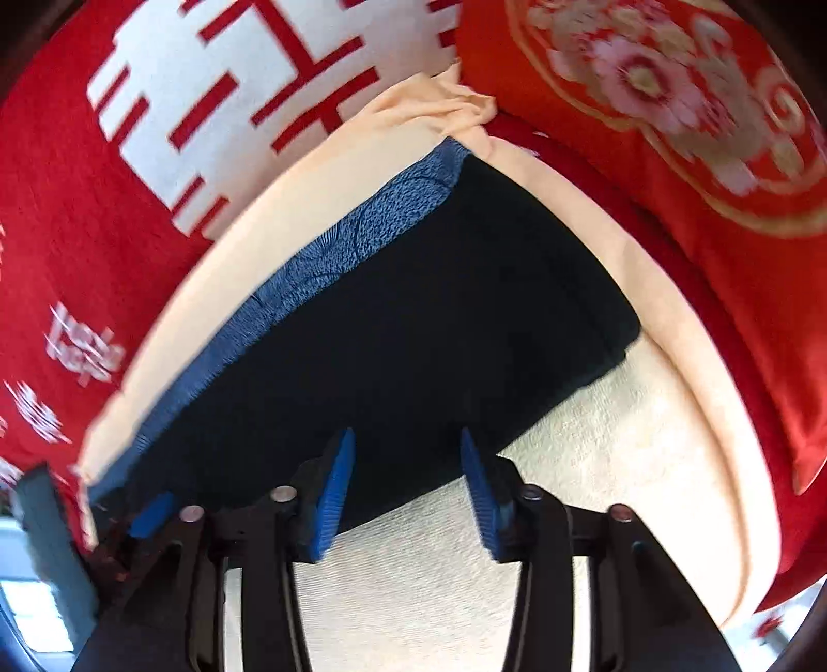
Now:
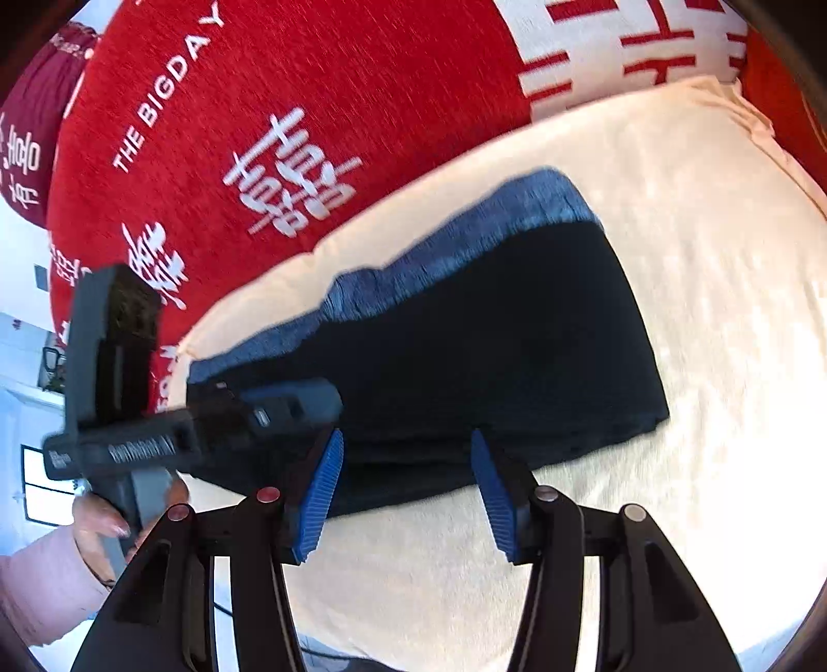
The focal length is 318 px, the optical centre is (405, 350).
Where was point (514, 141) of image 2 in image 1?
[193, 279]
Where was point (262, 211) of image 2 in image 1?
[81, 371]
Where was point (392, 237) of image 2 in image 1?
[148, 383]
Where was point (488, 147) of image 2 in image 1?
[180, 290]
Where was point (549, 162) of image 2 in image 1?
[208, 299]
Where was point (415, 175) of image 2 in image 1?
[150, 325]
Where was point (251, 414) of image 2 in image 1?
moved
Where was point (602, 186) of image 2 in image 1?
hidden
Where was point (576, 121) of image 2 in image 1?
[233, 235]
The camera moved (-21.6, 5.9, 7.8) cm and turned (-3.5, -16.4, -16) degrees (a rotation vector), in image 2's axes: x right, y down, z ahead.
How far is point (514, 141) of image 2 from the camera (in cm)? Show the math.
In image 1: (193, 279)
Lens distortion: too large to triangulate
Depth ≈ 24.6 cm
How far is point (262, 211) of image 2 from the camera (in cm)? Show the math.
In image 1: (81, 371)
Lens distortion: too large to triangulate
Depth ≈ 35.0 cm
